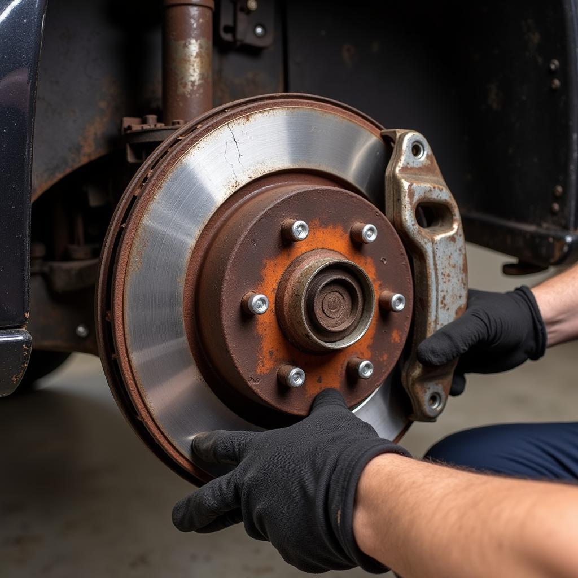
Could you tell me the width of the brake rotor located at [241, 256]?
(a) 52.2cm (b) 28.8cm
(b)
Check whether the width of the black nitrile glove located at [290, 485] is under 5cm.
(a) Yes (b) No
(b)
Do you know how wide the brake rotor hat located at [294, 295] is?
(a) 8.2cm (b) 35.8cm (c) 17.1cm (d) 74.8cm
(c)
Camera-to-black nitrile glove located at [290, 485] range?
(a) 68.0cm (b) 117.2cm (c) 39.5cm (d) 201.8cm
(a)
